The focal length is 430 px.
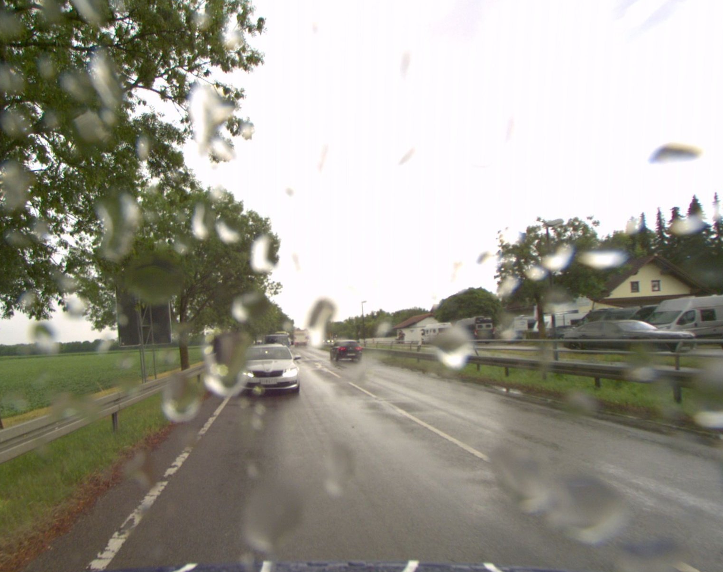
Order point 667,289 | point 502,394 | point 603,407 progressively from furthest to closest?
1. point 667,289
2. point 502,394
3. point 603,407

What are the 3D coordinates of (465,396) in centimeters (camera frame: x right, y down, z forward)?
(260, 294, 1199)

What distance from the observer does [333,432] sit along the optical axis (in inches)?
293

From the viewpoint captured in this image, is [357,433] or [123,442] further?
[357,433]

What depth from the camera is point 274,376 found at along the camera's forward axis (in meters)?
11.1

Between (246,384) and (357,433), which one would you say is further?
(246,384)

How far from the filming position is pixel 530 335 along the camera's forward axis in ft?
143

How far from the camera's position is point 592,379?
11012 millimetres

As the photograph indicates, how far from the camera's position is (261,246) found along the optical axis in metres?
27.6

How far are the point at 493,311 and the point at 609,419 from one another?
49.9 meters

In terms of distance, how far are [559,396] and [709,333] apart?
21.7 meters

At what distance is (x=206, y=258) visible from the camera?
2645 cm

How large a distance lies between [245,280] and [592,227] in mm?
27570

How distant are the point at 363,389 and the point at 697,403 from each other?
24.3 ft

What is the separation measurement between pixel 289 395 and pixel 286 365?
895 millimetres

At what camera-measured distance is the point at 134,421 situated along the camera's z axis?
798 cm

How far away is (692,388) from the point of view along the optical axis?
28.9 feet

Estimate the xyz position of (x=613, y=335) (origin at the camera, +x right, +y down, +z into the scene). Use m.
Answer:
(10.54, 2.34, 21.55)

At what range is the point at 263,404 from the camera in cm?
1078

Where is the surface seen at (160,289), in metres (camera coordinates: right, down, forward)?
(-7.41, 0.06, 14.81)

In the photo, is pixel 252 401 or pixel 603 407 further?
pixel 252 401

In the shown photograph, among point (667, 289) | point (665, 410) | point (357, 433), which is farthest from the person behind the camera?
point (667, 289)

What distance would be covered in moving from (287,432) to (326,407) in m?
3.02
